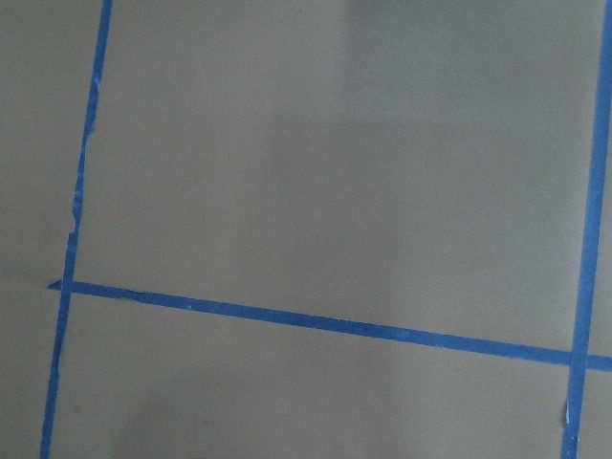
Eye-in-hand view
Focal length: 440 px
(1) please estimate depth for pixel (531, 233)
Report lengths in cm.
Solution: 31.4
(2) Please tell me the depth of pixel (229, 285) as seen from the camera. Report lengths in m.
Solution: 0.353
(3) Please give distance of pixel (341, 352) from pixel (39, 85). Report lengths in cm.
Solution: 35.1
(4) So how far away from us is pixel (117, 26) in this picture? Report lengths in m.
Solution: 0.383
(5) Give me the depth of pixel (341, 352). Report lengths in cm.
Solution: 33.4
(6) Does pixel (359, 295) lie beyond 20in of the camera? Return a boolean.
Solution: False
